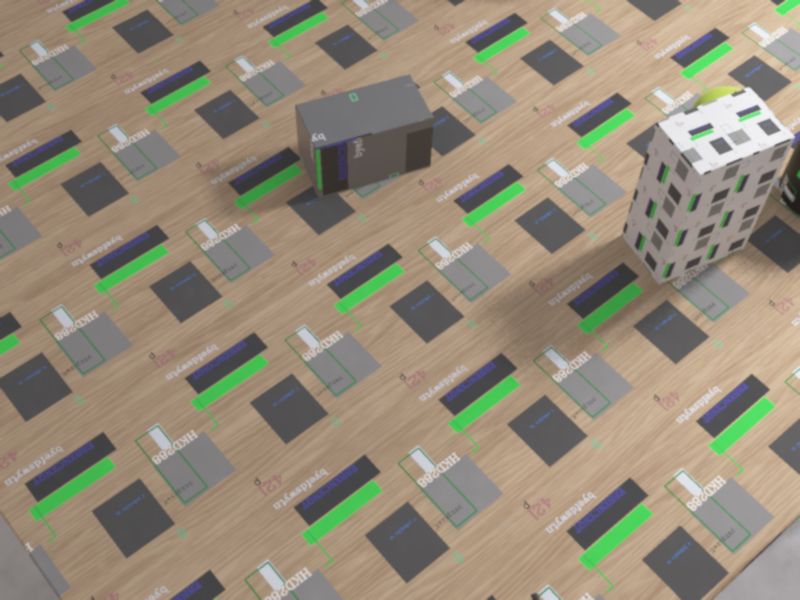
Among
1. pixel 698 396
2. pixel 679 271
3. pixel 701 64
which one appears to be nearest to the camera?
pixel 698 396

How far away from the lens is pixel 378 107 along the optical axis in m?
1.087

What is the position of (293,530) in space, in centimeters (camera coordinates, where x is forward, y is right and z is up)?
(92.1, -8.7, -18.9)

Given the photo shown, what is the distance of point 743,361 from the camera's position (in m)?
1.021

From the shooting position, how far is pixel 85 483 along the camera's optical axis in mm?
940

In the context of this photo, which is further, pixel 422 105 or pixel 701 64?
pixel 701 64

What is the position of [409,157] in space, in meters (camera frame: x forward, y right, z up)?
(1.117, 0.009, 0.142)

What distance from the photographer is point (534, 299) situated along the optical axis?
105.4cm

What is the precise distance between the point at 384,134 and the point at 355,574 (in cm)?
41.7

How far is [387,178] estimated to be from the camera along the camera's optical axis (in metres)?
1.131

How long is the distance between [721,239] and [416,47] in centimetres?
40.5

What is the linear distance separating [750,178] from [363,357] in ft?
1.233

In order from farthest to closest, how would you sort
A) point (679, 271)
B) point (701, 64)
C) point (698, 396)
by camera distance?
1. point (701, 64)
2. point (679, 271)
3. point (698, 396)

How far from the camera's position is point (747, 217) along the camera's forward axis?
104.1 cm

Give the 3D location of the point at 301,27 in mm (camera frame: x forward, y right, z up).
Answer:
(1253, -110, 304)

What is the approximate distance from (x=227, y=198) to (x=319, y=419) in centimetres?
26.6

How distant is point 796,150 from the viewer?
3.553 feet

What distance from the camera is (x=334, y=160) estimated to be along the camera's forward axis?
3.534 feet

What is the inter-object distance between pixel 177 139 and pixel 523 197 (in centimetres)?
36.0

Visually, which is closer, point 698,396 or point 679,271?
point 698,396

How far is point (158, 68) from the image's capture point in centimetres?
121.2

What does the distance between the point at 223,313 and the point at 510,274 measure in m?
0.273
